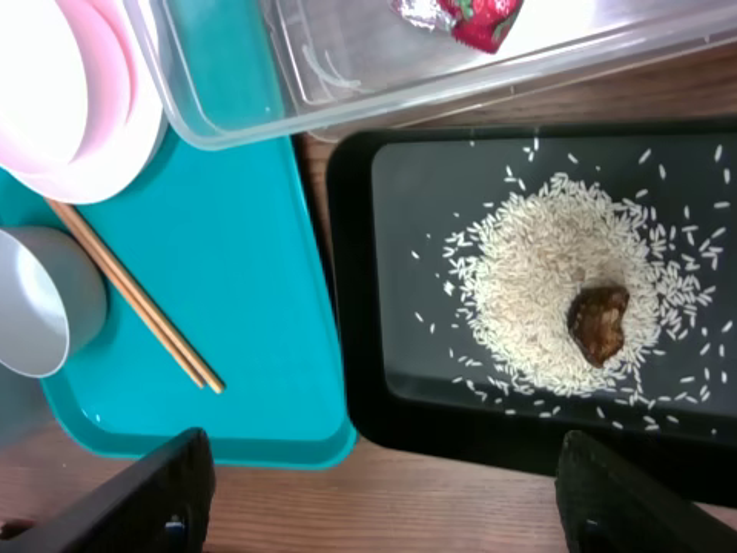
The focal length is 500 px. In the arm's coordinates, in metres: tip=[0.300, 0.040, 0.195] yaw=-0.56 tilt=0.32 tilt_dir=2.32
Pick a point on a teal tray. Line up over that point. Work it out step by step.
Teal tray: pixel (204, 229)
Where the gripper would land: (498, 219)
Offset right in the image ≈ -0.199 m
Offset up in the image ≈ -0.023 m
Image right, in the arm's axes = (cos(yaw), sin(yaw)) = (cos(-0.56), sin(-0.56)) = (0.847, -0.531)
Image up, in the arm's axes = (-sin(yaw), cos(yaw)) = (0.531, 0.847)
Move = offset right × image right + offset up × image up = -0.199 × (0.847, -0.531) + (-0.023) × (0.531, 0.847) = (-0.181, 0.086) m
Goal = tip + move = (0.300, 0.040) + (-0.181, 0.086) = (0.119, 0.126) m
Distance to move = √((-0.181)² + 0.086²) = 0.200 m
Lined up to begin with (within 0.02 m)? 0.200 ≥ 0.02, so no
